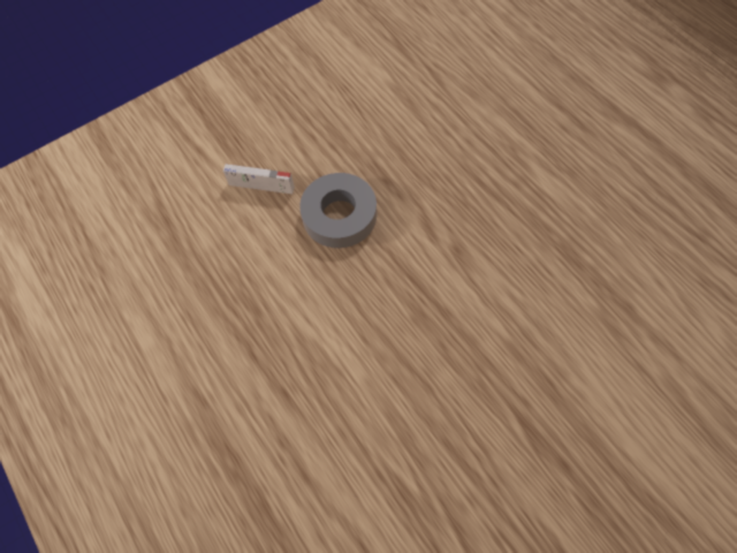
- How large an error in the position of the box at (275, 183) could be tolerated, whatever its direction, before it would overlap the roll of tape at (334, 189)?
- 1.7 centimetres
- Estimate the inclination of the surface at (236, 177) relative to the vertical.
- 2°
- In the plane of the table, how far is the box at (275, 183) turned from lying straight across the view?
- 11°
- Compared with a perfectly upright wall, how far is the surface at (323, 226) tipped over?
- 90°
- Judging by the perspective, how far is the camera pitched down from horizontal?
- 64°
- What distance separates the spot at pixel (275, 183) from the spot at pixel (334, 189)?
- 5.7 centimetres
